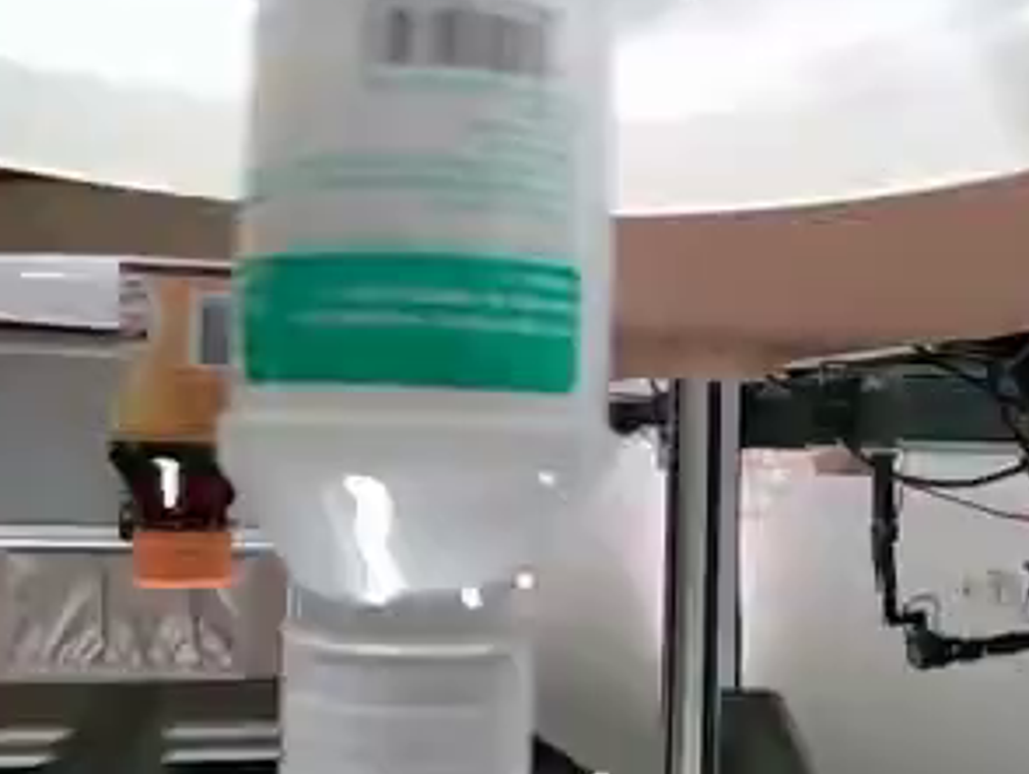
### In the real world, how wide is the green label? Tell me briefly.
The width of the green label is 13 mm.

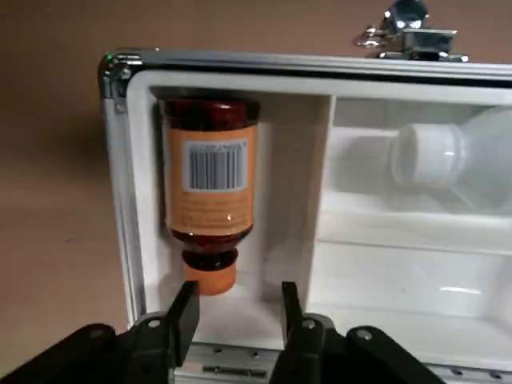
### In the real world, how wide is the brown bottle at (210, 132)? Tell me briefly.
The width of the brown bottle at (210, 132) is 40 mm.

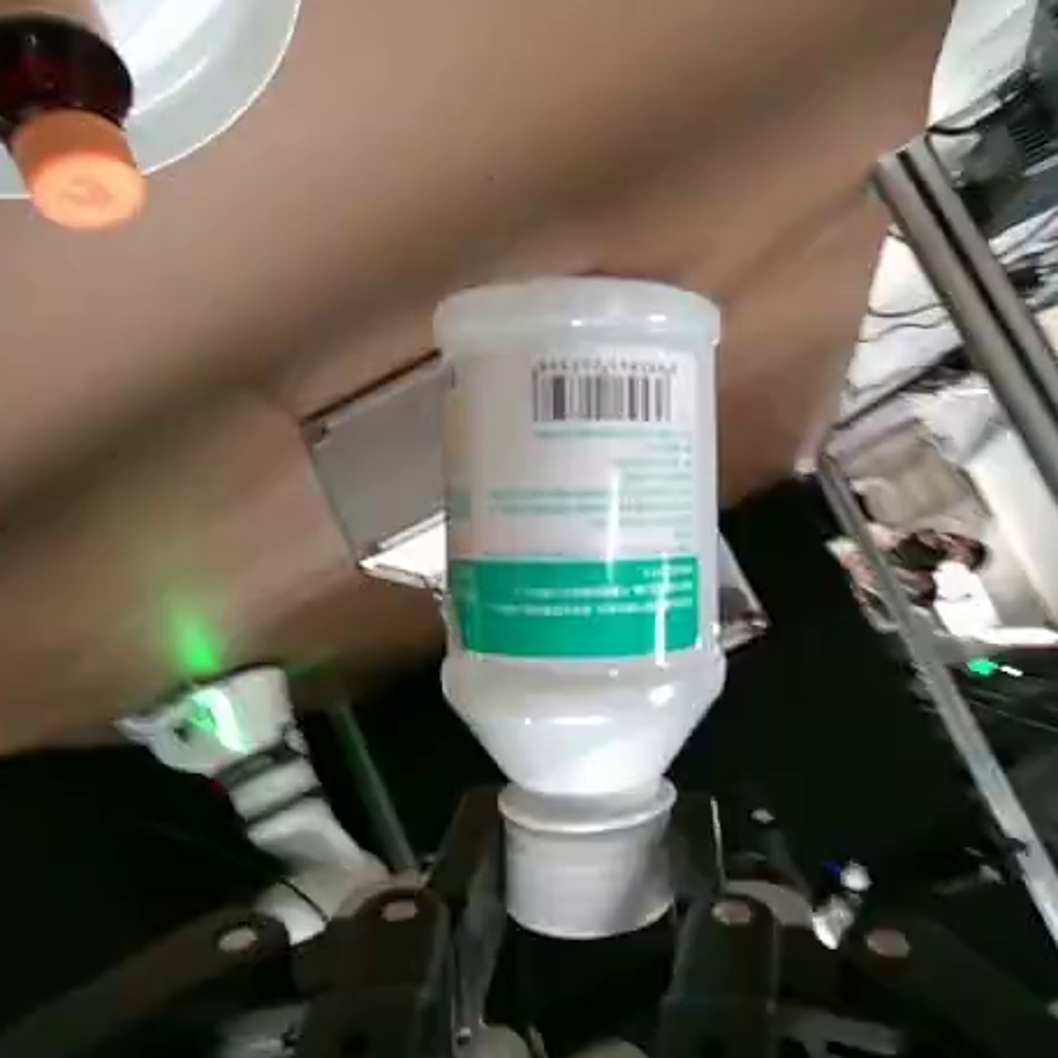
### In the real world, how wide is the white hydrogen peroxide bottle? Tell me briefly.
The width of the white hydrogen peroxide bottle is 40 mm.

